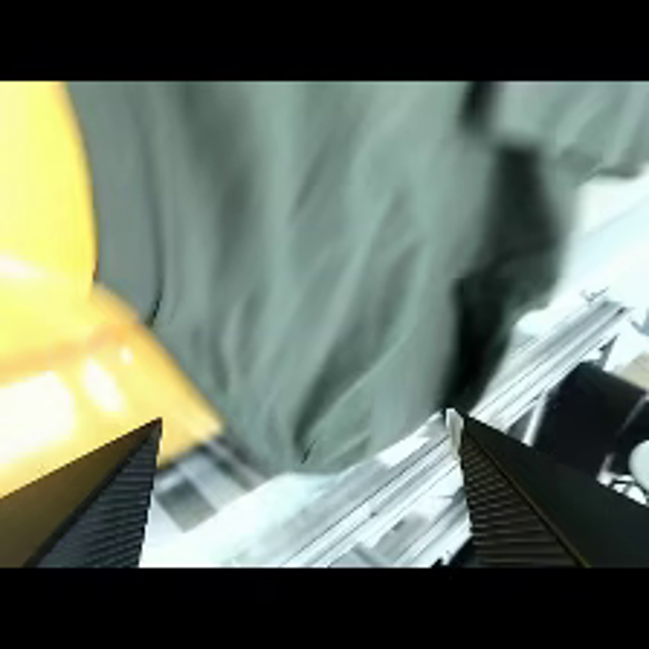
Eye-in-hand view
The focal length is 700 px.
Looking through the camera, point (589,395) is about 0.68 metres away.
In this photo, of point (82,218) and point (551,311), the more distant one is point (551,311).
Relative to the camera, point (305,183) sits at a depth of 0.29 metres.
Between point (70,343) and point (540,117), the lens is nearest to point (70,343).
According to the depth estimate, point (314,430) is 0.40 metres from the camera.
